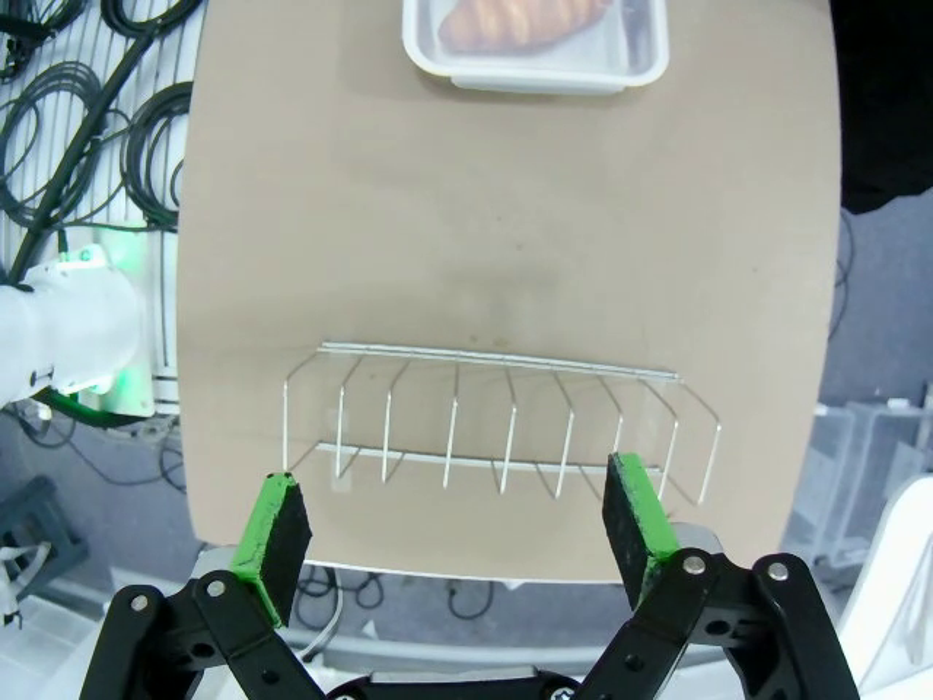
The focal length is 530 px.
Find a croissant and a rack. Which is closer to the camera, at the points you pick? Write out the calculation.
Croissant: pixel (477, 25), depth ≈ 37.7 cm
Rack: pixel (452, 409), depth ≈ 42.9 cm
Compare the depths: 37.7 < 42.9
Closer: croissant
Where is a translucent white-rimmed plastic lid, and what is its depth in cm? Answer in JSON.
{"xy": [620, 51], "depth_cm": 37.8}
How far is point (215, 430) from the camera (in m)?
0.44
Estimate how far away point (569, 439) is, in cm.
43.2
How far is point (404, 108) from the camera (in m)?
0.39
